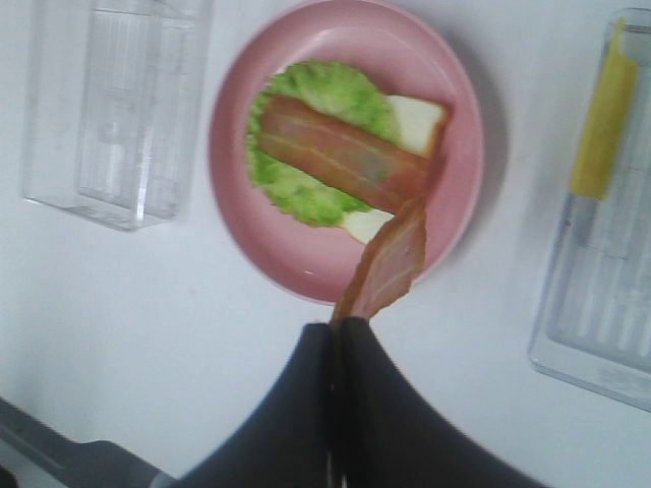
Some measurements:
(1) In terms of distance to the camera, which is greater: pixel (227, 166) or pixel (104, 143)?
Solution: pixel (104, 143)
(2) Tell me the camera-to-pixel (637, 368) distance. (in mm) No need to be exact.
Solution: 305mm
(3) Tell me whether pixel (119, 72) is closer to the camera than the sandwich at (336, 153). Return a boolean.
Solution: false
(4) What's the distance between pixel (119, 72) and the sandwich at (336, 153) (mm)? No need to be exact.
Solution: 240mm
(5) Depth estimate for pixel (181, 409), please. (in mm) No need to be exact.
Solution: 452mm
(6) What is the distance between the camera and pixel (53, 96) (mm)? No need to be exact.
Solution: 491mm
